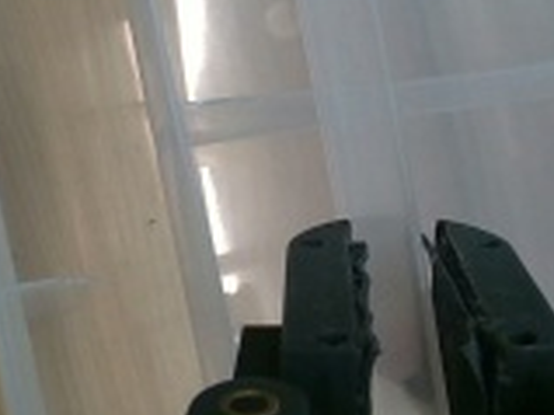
Q1. What's the spatial distance between point <116, 315> and point <548, 381>? (in centimeters)
A1. roughly 20.2 cm

Q2. What's the spatial distance between point <106, 231> and point <158, 357>? (in centimeters)
A2. roughly 4.6 cm

Q3. What's the spatial distance between point <346, 406> and point <168, 228>? (in centimeters)
A3. roughly 19.6 cm

